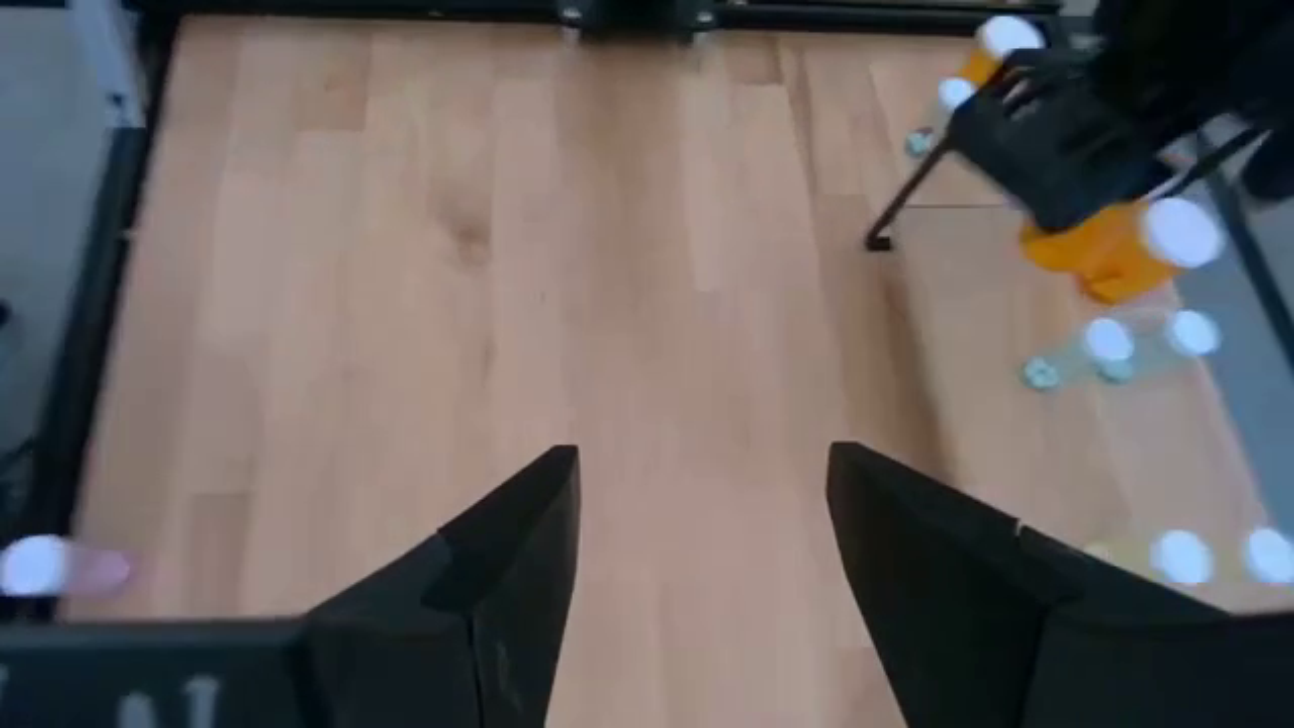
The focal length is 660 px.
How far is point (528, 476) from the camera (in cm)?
8.9
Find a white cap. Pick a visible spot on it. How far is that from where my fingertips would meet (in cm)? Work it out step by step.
Where the fingertips would meet: at (710, 465), depth ≈ 10.9 cm
White cap: at (1179, 229), depth ≈ 38.7 cm
Forward = object depth − fingertip depth = 38.7 − 10.9 = 27.8 cm
Right of the fingertips ≈ 30.9 cm
Down from the fingertips ≈ -9.3 cm
Distance = √(forward² + right² + down²) = √(27.8² + 30.9² + (-9.3)²) = 42.6 cm
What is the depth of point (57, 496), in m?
0.371
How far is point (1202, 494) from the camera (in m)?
0.401
